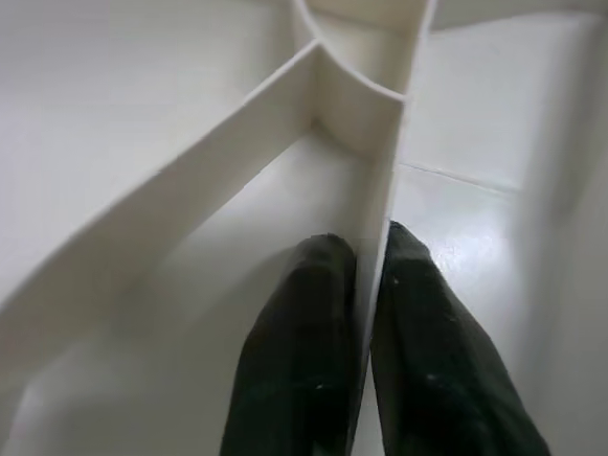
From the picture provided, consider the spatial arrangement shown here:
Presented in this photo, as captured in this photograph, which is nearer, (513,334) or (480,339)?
(480,339)

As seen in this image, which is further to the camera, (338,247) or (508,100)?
(508,100)

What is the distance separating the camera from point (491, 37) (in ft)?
0.40

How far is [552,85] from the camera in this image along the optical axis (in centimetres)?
11.8

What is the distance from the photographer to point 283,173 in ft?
0.38

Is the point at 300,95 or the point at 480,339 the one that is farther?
the point at 300,95

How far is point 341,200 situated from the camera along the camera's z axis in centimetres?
11.3

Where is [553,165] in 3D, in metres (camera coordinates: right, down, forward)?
(0.068, -0.017, 0.113)

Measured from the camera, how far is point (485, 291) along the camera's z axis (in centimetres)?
10.4

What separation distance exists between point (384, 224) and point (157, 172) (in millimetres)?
50

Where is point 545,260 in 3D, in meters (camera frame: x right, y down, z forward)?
(0.062, 0.008, 0.107)

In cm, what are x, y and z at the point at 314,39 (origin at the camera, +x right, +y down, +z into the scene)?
(0.2, -4.4, 9.8)

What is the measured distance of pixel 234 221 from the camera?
0.11 m

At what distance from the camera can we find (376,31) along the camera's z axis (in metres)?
0.12

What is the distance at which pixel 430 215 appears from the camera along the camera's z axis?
11.0cm

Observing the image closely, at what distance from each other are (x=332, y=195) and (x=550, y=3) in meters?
0.09

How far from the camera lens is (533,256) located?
0.11 metres

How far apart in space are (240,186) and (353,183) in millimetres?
30

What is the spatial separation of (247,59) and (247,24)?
0.01 m

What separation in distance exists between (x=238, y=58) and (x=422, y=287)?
0.09 meters
